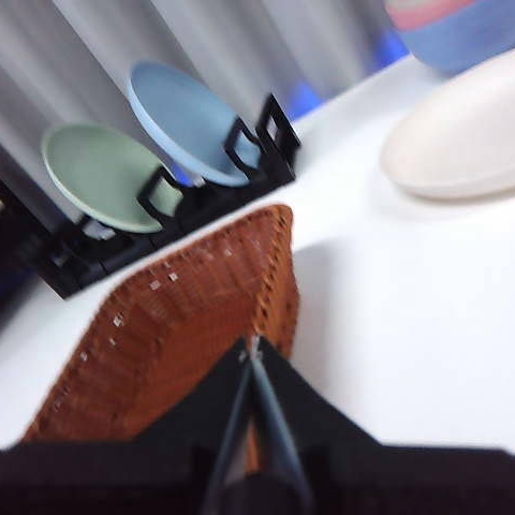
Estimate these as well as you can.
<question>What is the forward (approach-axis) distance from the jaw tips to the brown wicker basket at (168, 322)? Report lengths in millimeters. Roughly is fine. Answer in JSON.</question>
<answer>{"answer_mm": 293}</answer>
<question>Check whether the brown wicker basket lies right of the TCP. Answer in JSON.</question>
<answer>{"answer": false}</answer>
